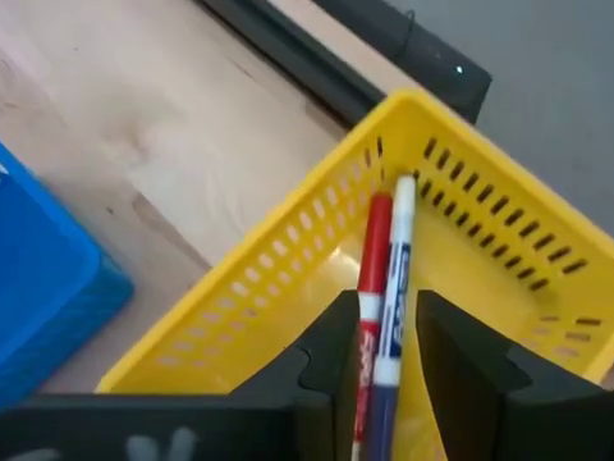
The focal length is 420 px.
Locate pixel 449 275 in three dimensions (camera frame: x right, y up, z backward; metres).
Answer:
(0.065, -0.021, -0.182)

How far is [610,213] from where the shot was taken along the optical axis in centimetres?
100.4

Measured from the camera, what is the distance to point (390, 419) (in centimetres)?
16.3

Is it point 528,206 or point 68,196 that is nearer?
point 528,206

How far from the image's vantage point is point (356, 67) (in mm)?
201

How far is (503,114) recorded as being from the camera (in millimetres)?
1113

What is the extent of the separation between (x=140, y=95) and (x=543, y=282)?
0.220 meters

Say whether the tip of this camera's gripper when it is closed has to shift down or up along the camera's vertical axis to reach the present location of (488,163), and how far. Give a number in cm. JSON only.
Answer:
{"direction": "up", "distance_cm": 4.3}

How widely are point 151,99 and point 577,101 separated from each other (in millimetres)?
1244

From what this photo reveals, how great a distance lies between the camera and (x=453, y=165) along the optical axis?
0.156 m

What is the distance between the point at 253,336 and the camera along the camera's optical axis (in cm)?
18.6

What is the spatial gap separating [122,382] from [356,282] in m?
0.099

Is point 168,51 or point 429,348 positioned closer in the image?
point 429,348

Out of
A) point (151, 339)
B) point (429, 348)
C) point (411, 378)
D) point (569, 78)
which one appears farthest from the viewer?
point (569, 78)

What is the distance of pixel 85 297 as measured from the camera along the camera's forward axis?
155 millimetres

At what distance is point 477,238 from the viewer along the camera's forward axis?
176mm

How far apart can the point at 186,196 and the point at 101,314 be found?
0.066 meters

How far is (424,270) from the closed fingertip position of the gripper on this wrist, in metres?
0.083

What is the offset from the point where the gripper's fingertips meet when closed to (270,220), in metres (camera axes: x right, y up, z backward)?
(-0.033, 0.022, -0.036)

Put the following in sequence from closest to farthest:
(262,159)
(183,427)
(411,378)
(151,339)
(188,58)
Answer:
(183,427), (151,339), (411,378), (262,159), (188,58)

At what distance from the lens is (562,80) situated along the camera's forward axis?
1.117 metres

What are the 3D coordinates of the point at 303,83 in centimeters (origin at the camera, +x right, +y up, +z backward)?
(-0.1, 7.7, -22.0)

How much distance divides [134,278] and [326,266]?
0.301 feet

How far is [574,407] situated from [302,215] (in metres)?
0.121

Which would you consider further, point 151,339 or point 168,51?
point 168,51

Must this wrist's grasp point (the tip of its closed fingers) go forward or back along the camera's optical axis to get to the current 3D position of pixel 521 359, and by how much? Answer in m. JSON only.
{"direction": "back", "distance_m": 0.043}

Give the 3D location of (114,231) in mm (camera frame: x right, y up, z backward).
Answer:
(-94, 0, -213)
